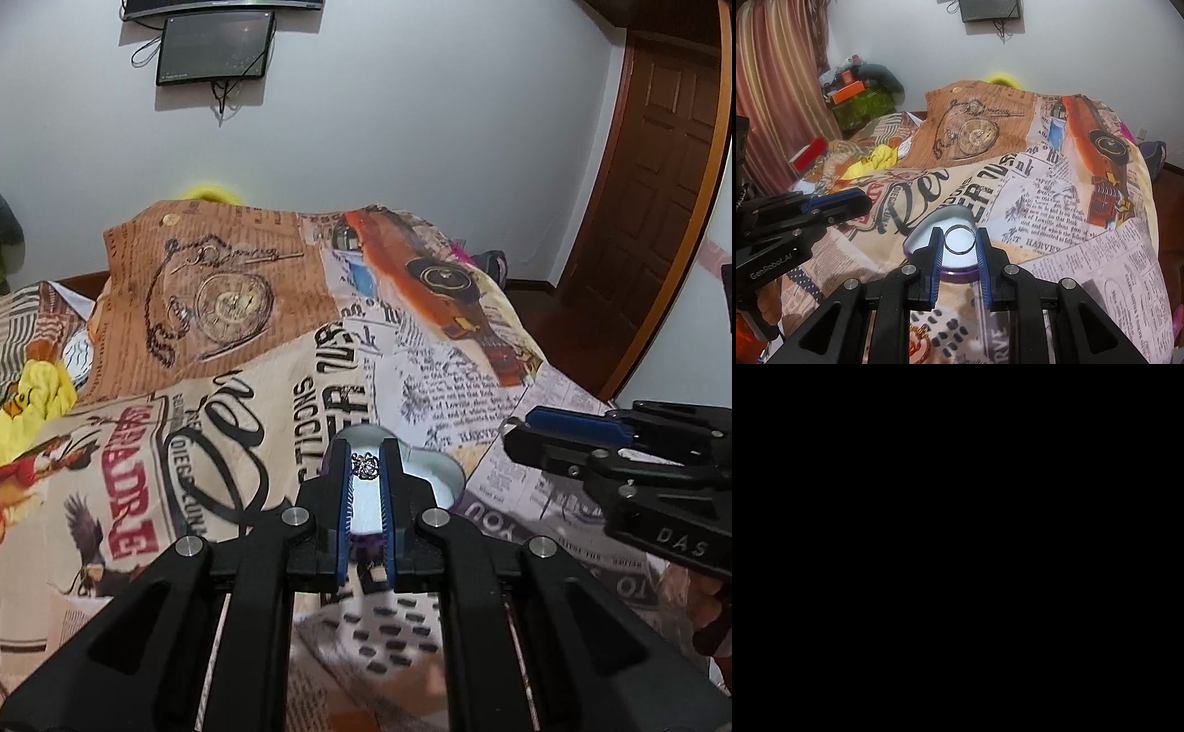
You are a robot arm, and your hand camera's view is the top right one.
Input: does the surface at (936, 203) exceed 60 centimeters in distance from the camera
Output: no
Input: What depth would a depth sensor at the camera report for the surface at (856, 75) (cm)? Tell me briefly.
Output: Close to 120.0 centimeters.
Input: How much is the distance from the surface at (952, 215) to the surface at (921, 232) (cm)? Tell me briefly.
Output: 5.1 centimeters
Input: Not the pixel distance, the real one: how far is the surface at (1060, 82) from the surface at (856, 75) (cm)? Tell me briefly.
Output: Straight line: 157.4 centimeters.
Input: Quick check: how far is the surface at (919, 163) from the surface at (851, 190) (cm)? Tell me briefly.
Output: Roughly 45.1 centimeters in a straight line.
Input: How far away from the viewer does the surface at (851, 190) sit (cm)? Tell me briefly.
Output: About 14.2 centimeters from the camera.
